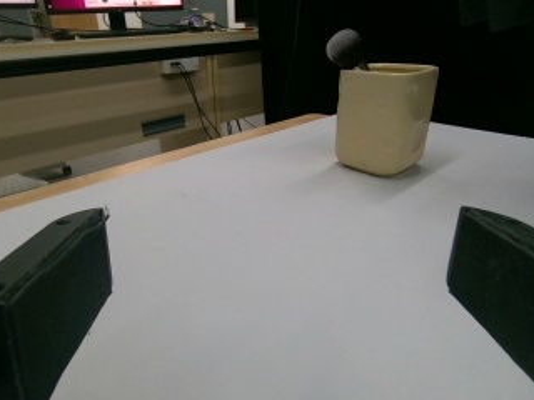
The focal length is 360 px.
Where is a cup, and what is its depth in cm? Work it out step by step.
Position in the image: (387, 94)
Opposite edges: (337, 115), (430, 122)
Size in pixels = √((430 - 337)² + (122 - 115)²) = 93 px
Real size ≈ 9.9 cm
Depth = focal length × real size / size in pixels = 360 × 9.9 / 93 = 38.3 cm
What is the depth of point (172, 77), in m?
1.526
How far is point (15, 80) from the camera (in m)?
1.186
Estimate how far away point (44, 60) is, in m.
0.960
